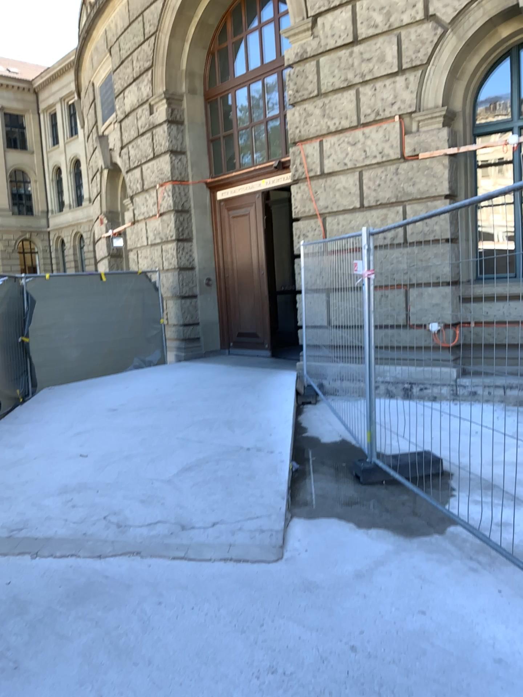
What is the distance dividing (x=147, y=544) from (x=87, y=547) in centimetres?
36

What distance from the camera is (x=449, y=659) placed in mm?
2350

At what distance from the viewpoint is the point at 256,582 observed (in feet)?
10.0

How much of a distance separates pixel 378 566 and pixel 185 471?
2.02 m

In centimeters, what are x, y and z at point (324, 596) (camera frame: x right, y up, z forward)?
(30, -124, 289)

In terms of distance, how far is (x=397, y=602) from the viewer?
2.80 m

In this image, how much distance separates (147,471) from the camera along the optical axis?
15.7ft

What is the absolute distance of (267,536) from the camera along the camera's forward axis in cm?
357

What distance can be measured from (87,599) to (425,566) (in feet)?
5.84

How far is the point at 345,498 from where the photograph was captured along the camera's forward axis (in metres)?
4.22

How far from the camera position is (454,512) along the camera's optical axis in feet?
12.9

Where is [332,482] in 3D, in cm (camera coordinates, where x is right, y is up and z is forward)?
(54, -105, 453)

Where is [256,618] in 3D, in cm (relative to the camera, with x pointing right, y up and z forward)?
(-3, -126, 271)

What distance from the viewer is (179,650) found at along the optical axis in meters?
2.47

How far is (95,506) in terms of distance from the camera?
4125 millimetres
